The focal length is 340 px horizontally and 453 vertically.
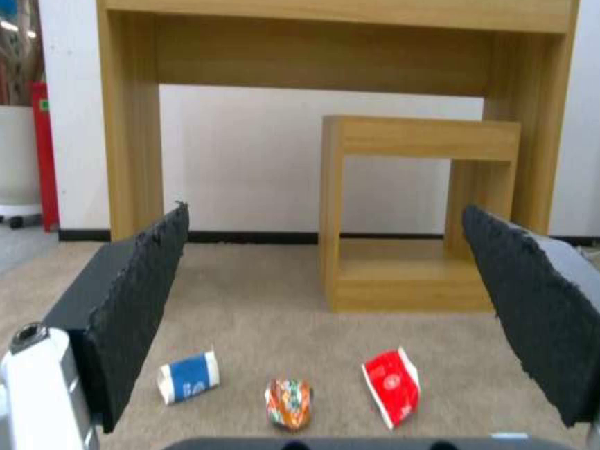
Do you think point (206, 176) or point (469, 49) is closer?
point (469, 49)

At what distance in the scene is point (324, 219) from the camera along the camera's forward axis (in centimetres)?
119.1

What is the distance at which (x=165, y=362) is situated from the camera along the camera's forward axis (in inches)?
31.44

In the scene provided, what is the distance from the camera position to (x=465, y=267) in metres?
1.13

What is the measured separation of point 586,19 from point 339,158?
54.84 inches

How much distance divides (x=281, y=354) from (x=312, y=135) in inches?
34.12

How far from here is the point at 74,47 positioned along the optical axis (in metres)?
1.37

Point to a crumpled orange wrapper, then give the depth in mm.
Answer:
[288,403], 648 mm

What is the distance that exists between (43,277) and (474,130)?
4.895ft

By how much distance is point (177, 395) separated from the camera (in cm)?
68.5

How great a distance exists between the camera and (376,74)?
1198 millimetres

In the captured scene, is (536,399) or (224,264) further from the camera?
(224,264)

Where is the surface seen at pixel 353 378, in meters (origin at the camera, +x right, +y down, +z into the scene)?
(0.122, 0.266, 0.773)

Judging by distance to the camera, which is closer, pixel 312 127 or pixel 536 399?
pixel 536 399

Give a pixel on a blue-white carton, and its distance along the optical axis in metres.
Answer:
[188,378], 0.705 metres

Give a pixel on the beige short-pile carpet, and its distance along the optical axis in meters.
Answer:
(258, 316), 1.002 meters

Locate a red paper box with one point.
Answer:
(392,386)

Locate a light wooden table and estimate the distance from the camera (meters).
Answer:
(334, 18), 0.880 meters

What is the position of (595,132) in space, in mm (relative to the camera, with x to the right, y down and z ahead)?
(1407, -331, 1570)

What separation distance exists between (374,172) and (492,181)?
54.2 centimetres

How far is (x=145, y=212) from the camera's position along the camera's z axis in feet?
3.59

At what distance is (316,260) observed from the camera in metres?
1.41
